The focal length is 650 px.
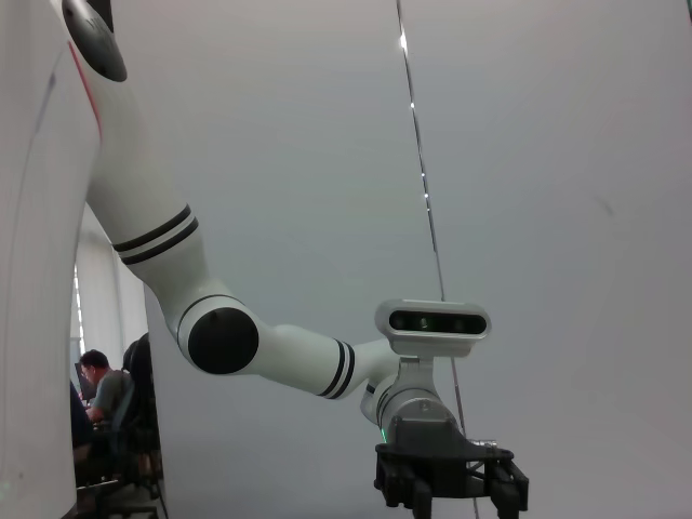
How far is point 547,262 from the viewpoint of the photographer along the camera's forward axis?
90.9cm

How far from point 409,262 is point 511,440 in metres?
0.279

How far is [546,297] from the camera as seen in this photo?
35.64 inches

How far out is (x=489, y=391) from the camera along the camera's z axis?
899mm

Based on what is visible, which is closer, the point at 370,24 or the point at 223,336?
the point at 223,336

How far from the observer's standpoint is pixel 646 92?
917 mm

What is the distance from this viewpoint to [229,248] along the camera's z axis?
2.978 feet

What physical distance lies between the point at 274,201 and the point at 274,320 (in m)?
0.166

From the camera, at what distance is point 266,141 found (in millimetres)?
919

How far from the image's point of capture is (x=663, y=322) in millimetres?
899

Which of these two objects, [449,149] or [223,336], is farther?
[449,149]

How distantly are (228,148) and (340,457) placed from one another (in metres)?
0.454

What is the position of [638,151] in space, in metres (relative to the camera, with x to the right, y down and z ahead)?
(0.394, -0.151, 0.915)

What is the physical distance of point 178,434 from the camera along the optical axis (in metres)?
0.896

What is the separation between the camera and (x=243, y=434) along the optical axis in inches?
35.26

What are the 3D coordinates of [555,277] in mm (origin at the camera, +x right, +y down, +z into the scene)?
(278, 23, 907)

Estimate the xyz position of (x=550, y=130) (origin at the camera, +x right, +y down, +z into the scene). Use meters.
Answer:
(0.276, -0.183, 0.919)

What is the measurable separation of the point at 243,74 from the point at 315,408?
0.477m

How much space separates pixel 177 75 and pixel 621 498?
0.838 m

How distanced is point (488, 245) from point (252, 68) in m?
0.414
